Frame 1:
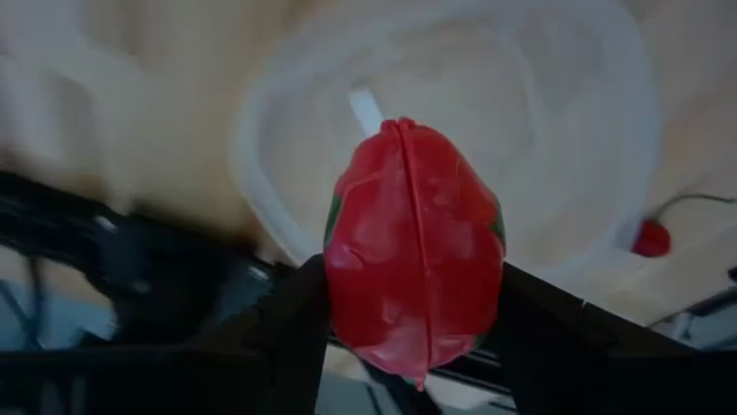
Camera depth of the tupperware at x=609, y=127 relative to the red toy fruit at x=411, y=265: farther.
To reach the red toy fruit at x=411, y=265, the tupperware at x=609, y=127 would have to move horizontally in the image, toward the left.
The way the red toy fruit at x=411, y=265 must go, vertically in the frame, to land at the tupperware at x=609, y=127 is up.
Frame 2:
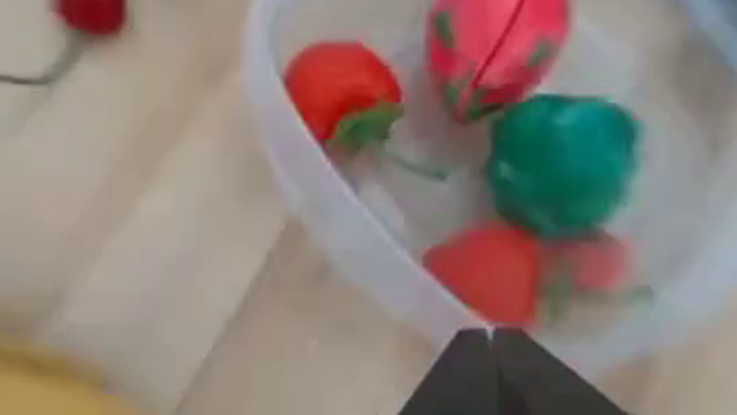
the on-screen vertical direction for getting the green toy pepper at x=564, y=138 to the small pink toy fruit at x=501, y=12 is up
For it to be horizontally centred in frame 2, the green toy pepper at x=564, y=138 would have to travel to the left.
